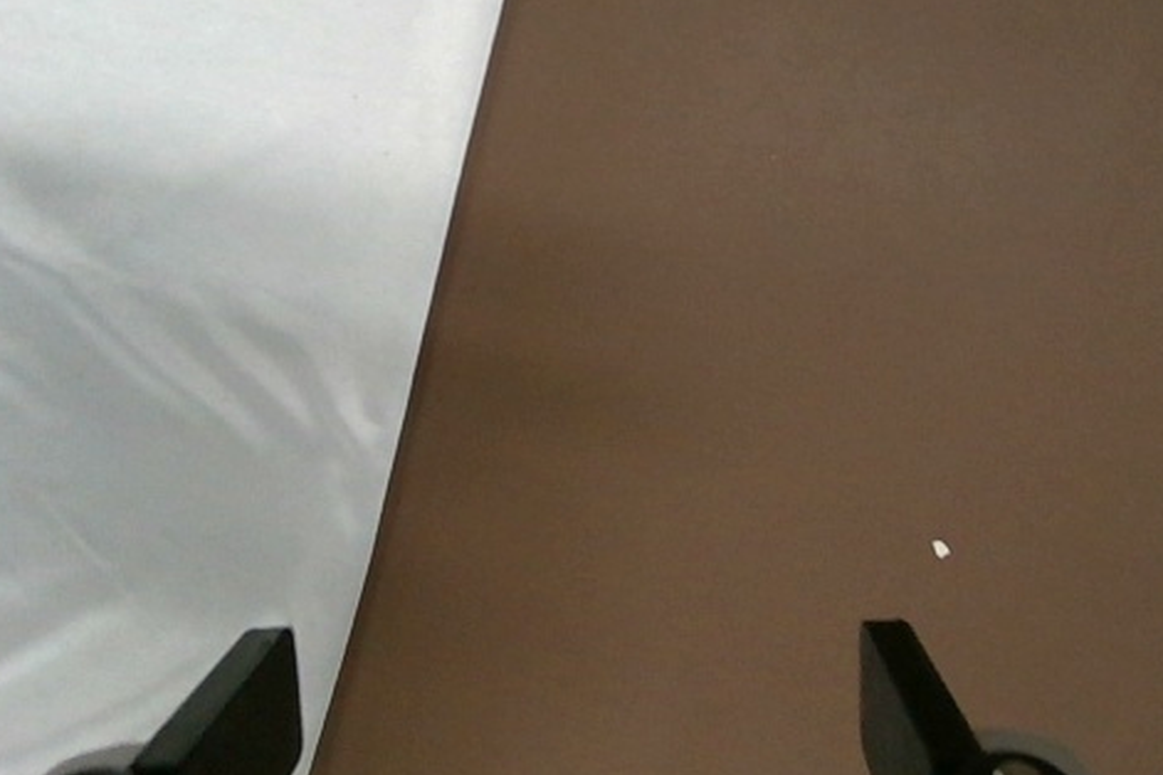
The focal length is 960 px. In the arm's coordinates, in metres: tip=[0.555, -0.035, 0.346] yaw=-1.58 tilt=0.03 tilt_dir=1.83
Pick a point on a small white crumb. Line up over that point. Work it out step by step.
Small white crumb: pixel (942, 551)
Spot straight below the gripper: (639, 320)
Error right in the image ≈ 0.164 m
Error up in the image ≈ -0.131 m
Image right, in the arm's axes = (cos(yaw), sin(yaw)) = (cos(-1.58), sin(-1.58)) = (-0.009, -1.000)
Image up, in the arm's axes = (-sin(yaw), cos(yaw)) = (1.000, -0.009)
Move = error right × image right + error up × image up = 0.164 × (-0.009, -1.000) + (-0.131) × (1.000, -0.009) = (-0.132, -0.163) m
Target = tip + move = (0.555, -0.035) + (-0.132, -0.163) = (0.423, -0.198) m
Length of the move = √((-0.132)² + (-0.163)²) = 0.210 m
Lined up before moving (within 0.02 m)? 0.210 ≥ 0.02, so no
